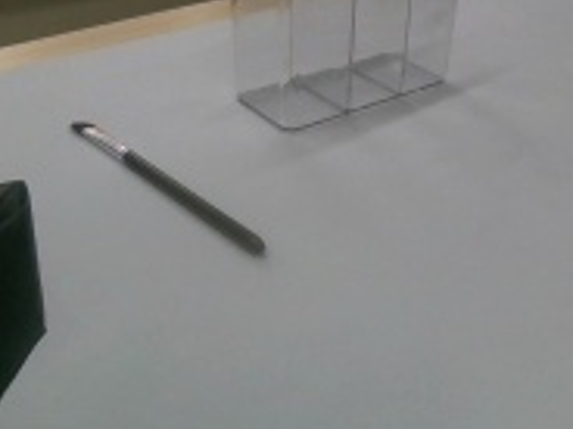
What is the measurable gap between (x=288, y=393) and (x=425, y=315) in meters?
0.063

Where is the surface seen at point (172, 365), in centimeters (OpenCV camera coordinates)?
(-3.9, 5.1, 23.7)

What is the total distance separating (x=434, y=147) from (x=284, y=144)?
0.262 feet

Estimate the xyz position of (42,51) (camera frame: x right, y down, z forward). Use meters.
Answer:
(-0.193, -0.129, 0.524)

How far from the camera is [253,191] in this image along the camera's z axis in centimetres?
32.4

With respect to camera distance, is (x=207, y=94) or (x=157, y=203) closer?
(x=157, y=203)

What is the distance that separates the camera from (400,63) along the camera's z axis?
0.392 m

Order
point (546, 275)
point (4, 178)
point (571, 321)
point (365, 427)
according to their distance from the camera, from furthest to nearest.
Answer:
point (4, 178)
point (546, 275)
point (571, 321)
point (365, 427)

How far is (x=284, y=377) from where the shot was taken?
232 millimetres

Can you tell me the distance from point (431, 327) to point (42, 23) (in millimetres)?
1518

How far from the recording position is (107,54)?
1.505 ft

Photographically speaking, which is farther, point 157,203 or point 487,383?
point 157,203

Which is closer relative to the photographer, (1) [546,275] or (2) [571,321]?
(2) [571,321]

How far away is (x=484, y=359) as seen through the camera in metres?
0.239

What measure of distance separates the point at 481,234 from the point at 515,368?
76 millimetres

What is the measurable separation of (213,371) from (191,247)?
7.0cm

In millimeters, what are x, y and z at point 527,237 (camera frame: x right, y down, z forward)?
(106, 10, 297)

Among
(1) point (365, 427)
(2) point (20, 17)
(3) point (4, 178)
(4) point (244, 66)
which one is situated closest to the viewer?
(1) point (365, 427)

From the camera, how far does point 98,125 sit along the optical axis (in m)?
0.377

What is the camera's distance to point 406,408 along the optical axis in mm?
222

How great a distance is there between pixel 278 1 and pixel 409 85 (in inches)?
4.39

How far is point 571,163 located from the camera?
347mm

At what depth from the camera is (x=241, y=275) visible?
0.275 meters
